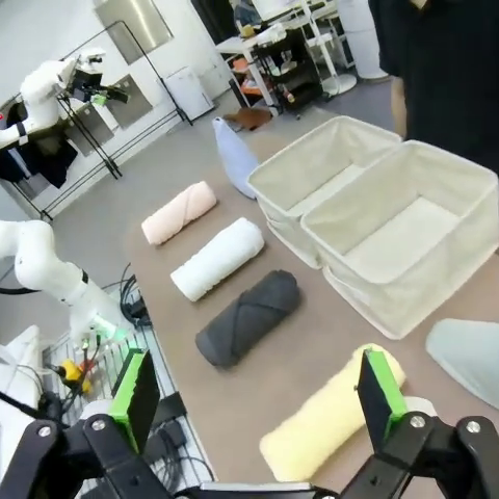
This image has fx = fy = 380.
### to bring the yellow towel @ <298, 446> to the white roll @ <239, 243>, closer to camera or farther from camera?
farther

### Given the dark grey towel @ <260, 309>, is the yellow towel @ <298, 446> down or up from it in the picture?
down

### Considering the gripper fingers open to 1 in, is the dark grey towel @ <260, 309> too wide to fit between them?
yes

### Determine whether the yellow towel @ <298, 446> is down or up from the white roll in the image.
down

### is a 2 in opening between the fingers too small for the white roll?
yes

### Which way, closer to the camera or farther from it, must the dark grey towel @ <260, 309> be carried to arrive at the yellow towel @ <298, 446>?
closer

